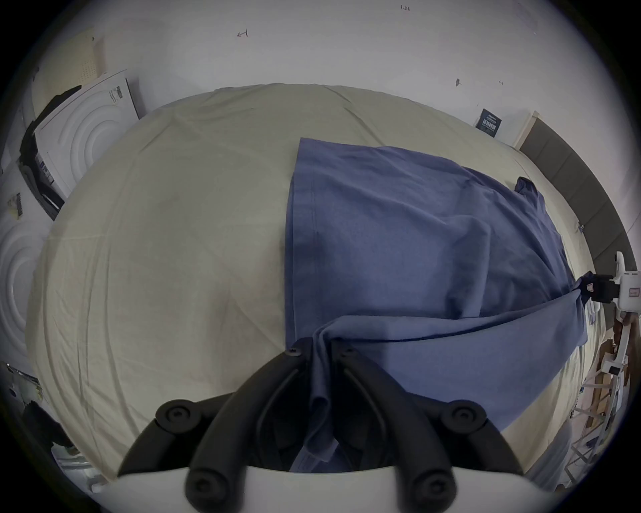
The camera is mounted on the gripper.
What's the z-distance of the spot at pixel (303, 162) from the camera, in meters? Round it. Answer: 0.19 m
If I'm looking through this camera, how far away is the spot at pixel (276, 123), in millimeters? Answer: 261 mm
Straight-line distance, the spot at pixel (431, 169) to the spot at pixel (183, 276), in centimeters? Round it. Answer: 30 cm
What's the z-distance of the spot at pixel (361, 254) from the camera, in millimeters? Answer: 143 mm
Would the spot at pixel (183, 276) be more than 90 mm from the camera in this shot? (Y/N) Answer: Y
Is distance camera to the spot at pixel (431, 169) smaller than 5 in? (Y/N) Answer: N
